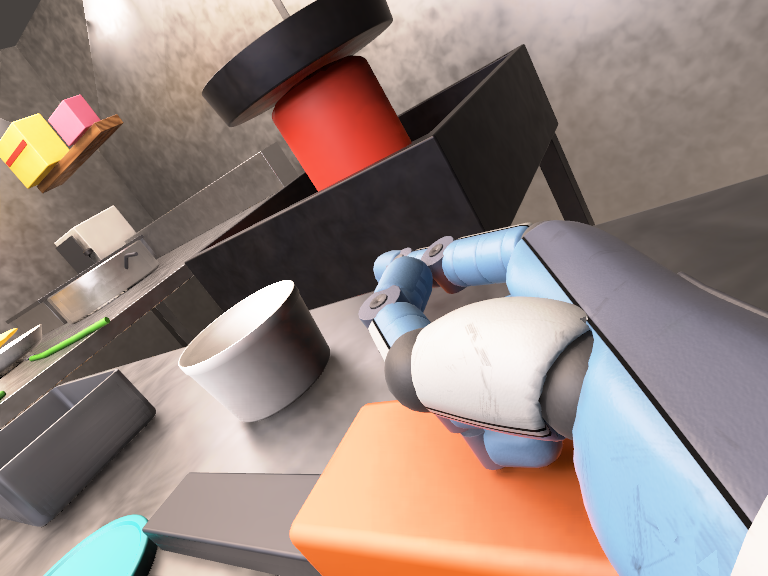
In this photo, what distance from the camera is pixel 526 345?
0.08 m

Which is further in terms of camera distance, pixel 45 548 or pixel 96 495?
pixel 96 495

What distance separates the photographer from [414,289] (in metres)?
0.14

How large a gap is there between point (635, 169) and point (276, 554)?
2.23 m

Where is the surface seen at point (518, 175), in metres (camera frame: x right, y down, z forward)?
(0.286, -0.239, 1.036)

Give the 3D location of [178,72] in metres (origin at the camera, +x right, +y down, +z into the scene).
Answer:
(-1.157, -1.214, 2.741)

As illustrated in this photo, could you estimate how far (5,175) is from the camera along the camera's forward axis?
2.96 m

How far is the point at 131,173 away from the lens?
3418 millimetres

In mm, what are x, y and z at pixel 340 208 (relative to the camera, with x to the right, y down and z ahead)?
(-85, -155, 950)

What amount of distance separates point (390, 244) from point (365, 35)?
0.51 meters

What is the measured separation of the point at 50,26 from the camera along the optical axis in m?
2.94

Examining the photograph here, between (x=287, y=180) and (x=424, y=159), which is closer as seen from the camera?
(x=424, y=159)

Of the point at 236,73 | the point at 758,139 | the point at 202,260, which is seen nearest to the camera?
the point at 236,73

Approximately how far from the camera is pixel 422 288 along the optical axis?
0.14 meters

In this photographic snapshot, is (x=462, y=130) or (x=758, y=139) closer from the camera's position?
(x=462, y=130)

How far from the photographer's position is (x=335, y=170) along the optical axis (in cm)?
117.6

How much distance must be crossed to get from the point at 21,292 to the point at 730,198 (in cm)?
351.3

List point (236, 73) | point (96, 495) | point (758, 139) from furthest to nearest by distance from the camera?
point (758, 139), point (236, 73), point (96, 495)

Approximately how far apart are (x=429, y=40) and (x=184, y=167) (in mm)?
1859

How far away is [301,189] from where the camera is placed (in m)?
1.63

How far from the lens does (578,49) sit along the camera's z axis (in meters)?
1.88

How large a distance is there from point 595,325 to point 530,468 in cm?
6.2

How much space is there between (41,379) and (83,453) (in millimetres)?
1062
